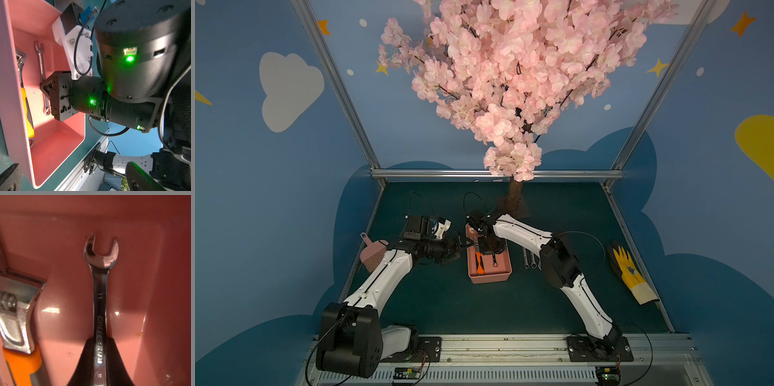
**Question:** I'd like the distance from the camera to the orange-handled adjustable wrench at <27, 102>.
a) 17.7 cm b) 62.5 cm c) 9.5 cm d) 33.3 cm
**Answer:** a

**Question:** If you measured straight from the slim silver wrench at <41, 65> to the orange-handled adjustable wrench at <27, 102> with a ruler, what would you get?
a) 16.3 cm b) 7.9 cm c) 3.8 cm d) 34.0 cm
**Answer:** b

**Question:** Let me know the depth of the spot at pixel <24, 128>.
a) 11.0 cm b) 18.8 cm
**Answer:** a

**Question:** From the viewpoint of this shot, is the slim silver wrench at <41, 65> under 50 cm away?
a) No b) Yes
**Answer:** b

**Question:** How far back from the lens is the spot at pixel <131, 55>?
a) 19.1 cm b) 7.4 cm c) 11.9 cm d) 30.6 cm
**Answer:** b

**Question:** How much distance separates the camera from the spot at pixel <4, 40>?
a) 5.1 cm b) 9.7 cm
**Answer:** b

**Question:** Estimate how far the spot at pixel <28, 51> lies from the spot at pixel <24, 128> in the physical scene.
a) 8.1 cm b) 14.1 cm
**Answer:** b

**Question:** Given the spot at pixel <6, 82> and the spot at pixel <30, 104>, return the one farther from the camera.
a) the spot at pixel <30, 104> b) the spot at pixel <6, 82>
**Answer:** a

